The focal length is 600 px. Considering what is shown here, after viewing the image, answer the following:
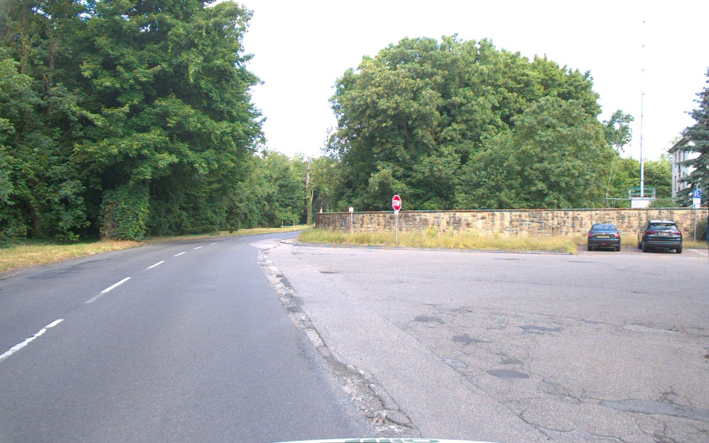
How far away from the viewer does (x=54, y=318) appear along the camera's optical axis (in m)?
8.90

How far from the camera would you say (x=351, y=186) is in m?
68.2

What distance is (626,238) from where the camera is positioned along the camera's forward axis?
35295 mm

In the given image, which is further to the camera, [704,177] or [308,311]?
[704,177]

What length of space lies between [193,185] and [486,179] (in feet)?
77.8

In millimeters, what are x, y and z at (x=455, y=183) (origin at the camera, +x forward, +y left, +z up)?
(56496, -8978, 3091)

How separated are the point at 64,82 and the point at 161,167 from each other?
8761 millimetres

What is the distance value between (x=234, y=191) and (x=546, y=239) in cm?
4102

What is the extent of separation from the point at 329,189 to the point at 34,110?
124 feet

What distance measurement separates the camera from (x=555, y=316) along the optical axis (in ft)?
33.0

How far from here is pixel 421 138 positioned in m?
56.4

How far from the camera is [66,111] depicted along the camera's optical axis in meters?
31.2

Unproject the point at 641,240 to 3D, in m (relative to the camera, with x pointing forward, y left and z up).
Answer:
(31.68, -14.96, -1.14)

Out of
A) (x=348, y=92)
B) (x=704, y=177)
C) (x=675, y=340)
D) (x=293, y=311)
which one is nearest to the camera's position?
(x=675, y=340)

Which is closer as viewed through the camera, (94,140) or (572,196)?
(94,140)

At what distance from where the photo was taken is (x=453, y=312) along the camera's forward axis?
9.86 metres

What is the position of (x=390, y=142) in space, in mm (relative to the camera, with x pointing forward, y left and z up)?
(58043, -2917, 7001)

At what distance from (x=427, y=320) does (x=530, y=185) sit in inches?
1701

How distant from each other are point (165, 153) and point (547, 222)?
24.6 meters

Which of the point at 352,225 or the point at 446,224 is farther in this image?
the point at 446,224

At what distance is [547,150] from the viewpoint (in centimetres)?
5014

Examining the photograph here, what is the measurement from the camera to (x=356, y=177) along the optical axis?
62.5 metres

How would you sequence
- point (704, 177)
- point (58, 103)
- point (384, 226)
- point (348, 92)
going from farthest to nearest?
point (348, 92) > point (384, 226) > point (704, 177) > point (58, 103)
